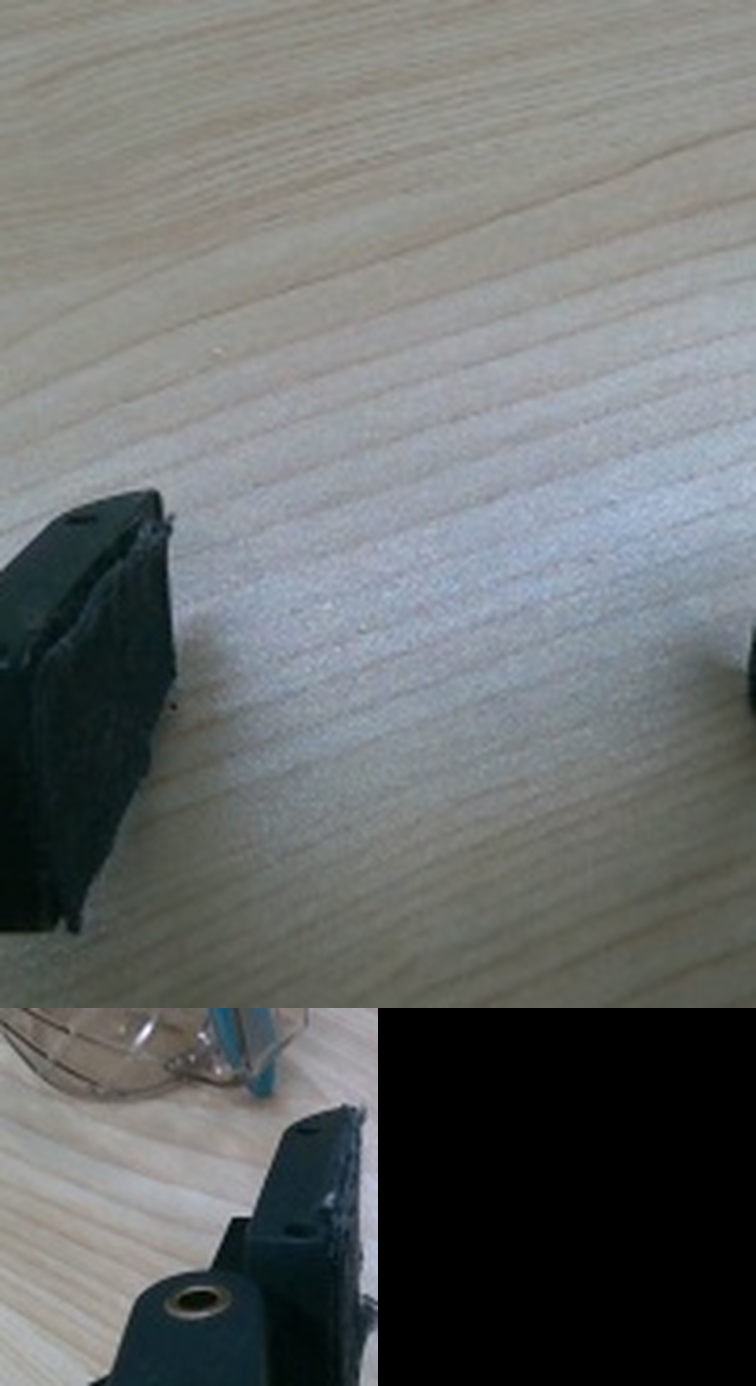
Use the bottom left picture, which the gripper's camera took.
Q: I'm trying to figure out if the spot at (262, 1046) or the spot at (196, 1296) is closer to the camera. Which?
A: Comparing the spot at (262, 1046) with the spot at (196, 1296), the nearer to the camera is the spot at (196, 1296).
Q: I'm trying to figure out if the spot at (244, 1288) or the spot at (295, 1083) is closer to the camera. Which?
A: Comparing the spot at (244, 1288) with the spot at (295, 1083), the nearer to the camera is the spot at (244, 1288).
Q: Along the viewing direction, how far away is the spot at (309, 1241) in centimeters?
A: In camera coordinates, the spot at (309, 1241) has a depth of 7.4 cm.
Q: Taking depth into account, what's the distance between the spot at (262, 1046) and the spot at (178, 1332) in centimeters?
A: Taking depth into account, the spot at (262, 1046) and the spot at (178, 1332) are 12.7 cm apart.
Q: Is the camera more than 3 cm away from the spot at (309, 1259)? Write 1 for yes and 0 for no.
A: 1
